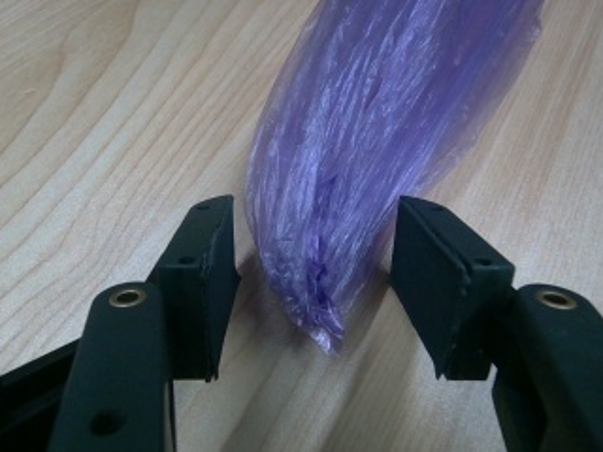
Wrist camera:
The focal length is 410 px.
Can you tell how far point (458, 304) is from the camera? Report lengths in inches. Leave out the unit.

2.8

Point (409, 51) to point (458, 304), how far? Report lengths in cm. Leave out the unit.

6.8

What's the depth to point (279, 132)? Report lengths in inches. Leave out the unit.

4.0

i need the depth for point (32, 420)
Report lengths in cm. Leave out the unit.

5.8

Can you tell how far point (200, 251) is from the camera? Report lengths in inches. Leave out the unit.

2.9

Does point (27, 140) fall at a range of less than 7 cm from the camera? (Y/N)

N.

